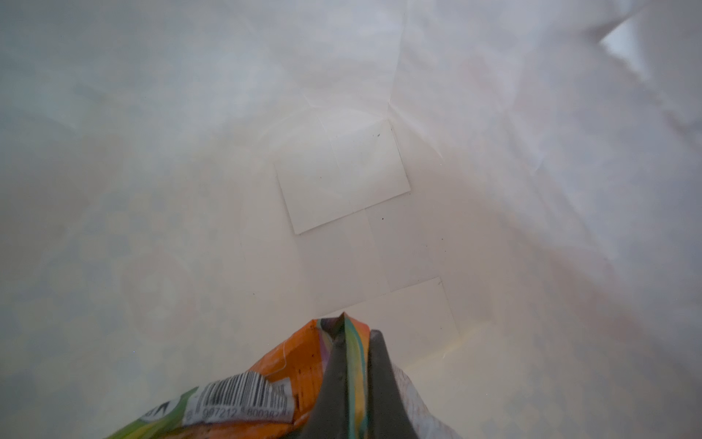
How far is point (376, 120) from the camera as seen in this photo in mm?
293

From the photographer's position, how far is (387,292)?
0.285m

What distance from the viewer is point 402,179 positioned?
28.8 cm

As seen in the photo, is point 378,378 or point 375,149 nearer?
point 378,378

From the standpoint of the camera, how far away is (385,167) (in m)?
0.291

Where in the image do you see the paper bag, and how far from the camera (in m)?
(341, 172), 0.294 m

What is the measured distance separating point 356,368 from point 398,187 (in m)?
0.232

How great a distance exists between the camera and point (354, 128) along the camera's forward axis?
0.968 feet

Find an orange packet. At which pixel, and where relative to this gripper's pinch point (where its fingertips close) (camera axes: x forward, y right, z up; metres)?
[265, 379], offset (-0.006, -0.032, -0.007)

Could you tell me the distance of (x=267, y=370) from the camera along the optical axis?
0.093 m

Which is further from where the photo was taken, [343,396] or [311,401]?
[311,401]

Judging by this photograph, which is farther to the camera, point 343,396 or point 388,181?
point 388,181

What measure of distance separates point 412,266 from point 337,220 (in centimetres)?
10.2

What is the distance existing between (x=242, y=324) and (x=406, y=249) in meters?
0.216

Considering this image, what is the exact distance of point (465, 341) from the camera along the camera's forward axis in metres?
0.271

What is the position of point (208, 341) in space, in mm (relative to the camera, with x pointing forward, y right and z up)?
(301, -179, -151)

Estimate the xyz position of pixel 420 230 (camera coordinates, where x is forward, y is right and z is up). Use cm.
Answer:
(28.6, 7.8, -2.2)

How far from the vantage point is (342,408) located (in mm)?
60
